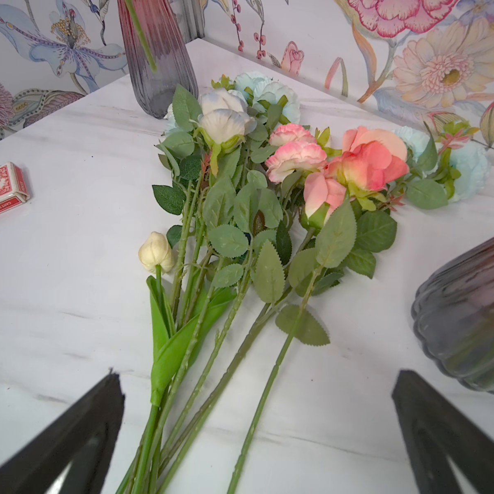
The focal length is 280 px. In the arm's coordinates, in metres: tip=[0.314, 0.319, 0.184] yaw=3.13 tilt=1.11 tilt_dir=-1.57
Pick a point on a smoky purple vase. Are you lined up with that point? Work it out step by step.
Smoky purple vase: pixel (154, 59)
Spot straight below the gripper: (262, 433)
Offset right in the picture ~ -0.152 m
Offset up in the picture ~ 0.408 m
Picture right, in the arm's axes = (cos(yaw), sin(yaw)) = (cos(3.13), sin(3.13)) = (-1.000, 0.012)
Picture up, in the arm's axes = (-sin(yaw), cos(yaw)) = (-0.012, -1.000)
Move = offset right * picture right + offset up * picture up = -0.152 * (-1.000, 0.012) + 0.408 * (-0.012, -1.000) = (0.147, -0.410) m
New position = tip + move = (0.314, 0.319) + (0.147, -0.410) = (0.461, -0.091) m
Distance to move = sqrt(0.147**2 + (-0.410)**2) = 0.436 m
Lined up (within 0.02 m)? 0.436 >= 0.02, so no
